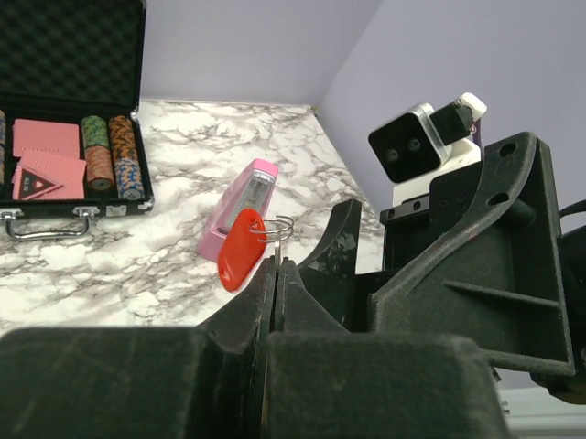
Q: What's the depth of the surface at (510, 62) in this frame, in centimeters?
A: Approx. 64.7 cm.
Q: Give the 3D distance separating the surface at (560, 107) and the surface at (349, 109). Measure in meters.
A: Approx. 0.491 m.
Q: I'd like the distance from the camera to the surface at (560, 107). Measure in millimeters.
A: Approx. 600 mm.
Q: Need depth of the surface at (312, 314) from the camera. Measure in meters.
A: Approx. 0.090 m.
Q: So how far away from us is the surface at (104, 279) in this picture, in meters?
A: Approx. 0.529 m.
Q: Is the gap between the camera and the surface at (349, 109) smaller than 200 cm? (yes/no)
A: Yes.
